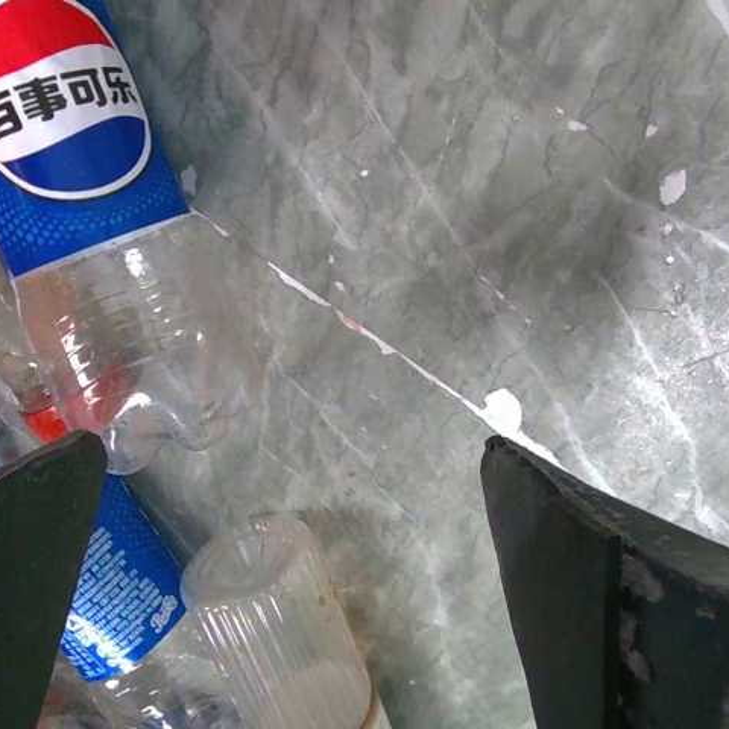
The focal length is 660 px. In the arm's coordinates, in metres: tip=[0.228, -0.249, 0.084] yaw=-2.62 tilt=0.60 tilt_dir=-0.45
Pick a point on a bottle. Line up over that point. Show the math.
Bottle: at (132, 322)
Going straight down, the gripper lands at: (382, 339)
Error right in the image ≈ -0.061 m
Error up in the image ≈ 0.013 m
Image right, in the arm's axes = (cos(yaw), sin(yaw)) = (cos(-2.62), sin(-2.62)) = (-0.867, -0.498)
Image up, in the arm's axes = (-sin(yaw), cos(yaw)) = (0.498, -0.867)
Move = error right × image right + error up × image up = -0.061 × (-0.867, -0.498) + 0.013 × (0.498, -0.867) = (0.059, 0.019) m
Goal = tip + move = (0.228, -0.249) + (0.059, 0.019) = (0.287, -0.230) m
Distance to move = √(0.059² + 0.019²) = 0.062 m
Lined up already (within 0.02 m)? 0.062 ≥ 0.02, so no
